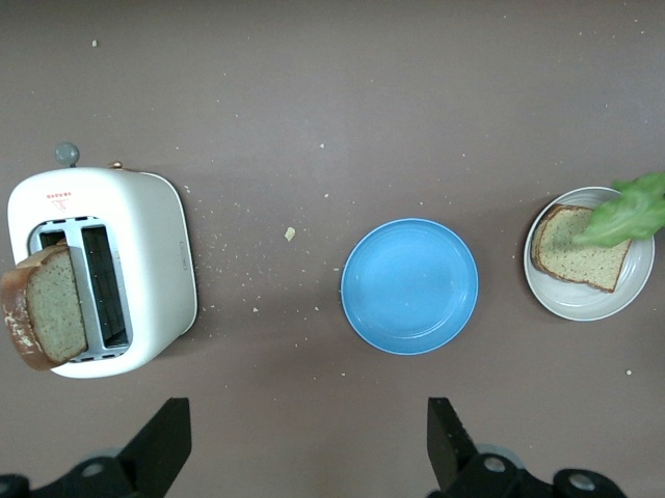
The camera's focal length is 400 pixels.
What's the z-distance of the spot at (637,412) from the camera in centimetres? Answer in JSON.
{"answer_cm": 64.6}
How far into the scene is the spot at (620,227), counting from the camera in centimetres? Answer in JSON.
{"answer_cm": 53.8}
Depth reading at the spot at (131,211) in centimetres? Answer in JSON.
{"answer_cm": 41.5}
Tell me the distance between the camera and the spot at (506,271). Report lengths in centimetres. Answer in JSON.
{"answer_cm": 60.8}
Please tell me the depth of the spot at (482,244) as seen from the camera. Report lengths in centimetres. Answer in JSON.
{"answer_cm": 60.1}
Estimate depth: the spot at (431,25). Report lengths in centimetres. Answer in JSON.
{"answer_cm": 56.0}
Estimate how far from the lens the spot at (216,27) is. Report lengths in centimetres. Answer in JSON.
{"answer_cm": 54.4}
